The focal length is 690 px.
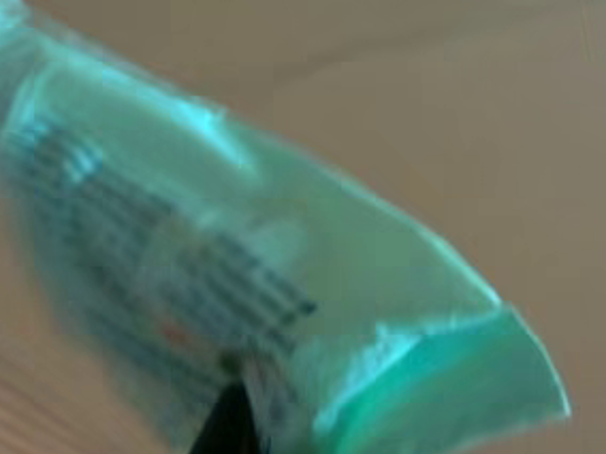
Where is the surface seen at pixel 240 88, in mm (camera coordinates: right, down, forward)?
(-24, -53, 263)

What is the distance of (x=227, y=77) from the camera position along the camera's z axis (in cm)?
25.9

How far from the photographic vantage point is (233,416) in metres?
0.082

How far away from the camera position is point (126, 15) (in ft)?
0.778

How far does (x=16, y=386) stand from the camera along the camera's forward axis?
1.309 ft

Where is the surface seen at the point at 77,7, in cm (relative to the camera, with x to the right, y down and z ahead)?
(-7.8, -7.7, 23.5)

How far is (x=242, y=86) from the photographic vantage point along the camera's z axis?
0.262 meters

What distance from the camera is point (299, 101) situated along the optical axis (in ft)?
0.879

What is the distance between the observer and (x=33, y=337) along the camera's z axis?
1.322 feet

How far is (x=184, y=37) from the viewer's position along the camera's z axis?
0.802 feet

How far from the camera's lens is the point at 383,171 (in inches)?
11.62
